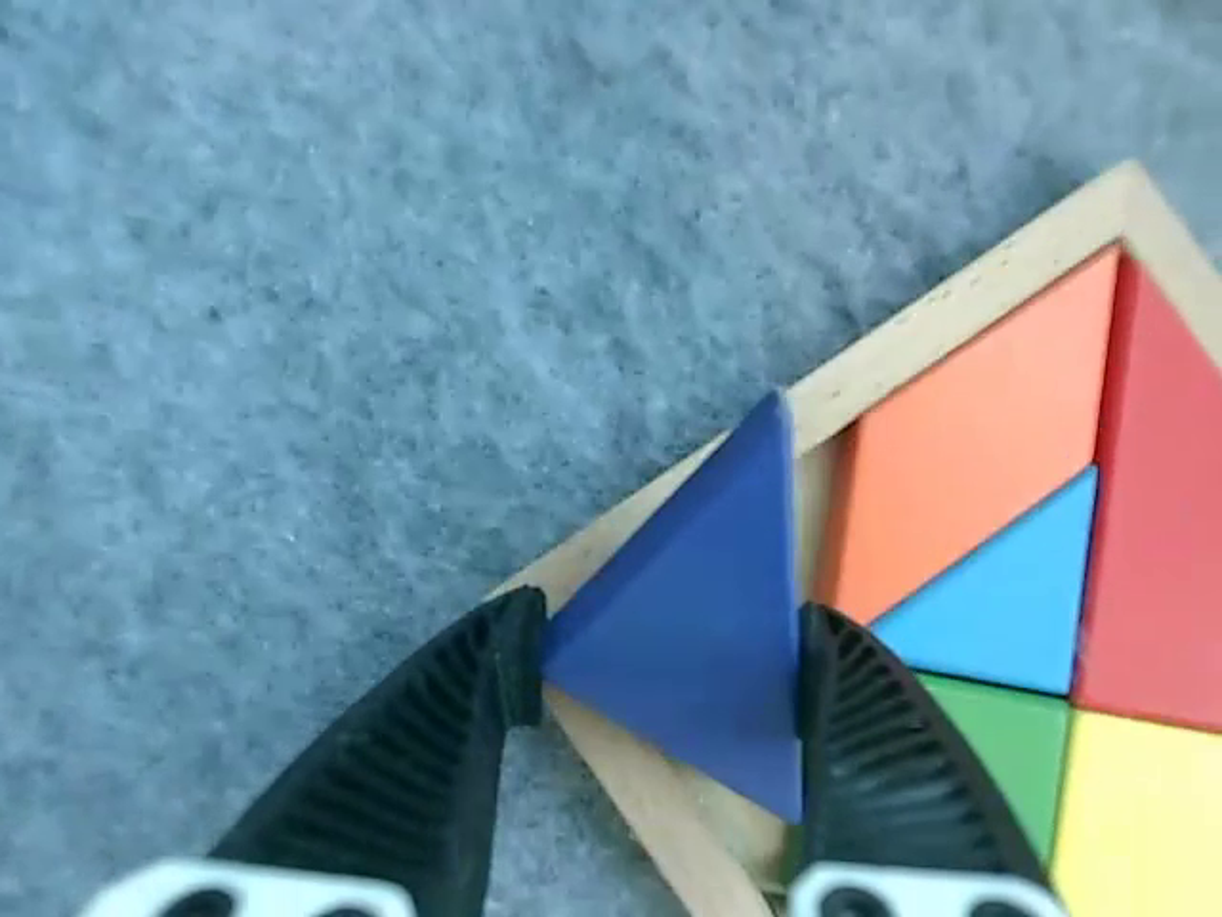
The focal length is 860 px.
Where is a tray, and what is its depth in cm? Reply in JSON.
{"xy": [976, 306], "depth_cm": 12.8}
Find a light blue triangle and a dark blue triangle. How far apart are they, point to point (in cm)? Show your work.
Light blue triangle: pixel (1012, 602), depth ≈ 12.4 cm
Dark blue triangle: pixel (695, 612), depth ≈ 10.4 cm
Difference in the image plane ≈ 4.7 cm
Depth difference = 12.4 − 10.4 = 2.0 cm
Straight-line distance = √(difference in the image plane² + depth difference²) = √(4.7² + 2.0²) = 5.1 cm
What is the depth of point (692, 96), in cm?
13.6
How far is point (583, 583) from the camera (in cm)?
12.1
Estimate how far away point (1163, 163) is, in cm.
14.1
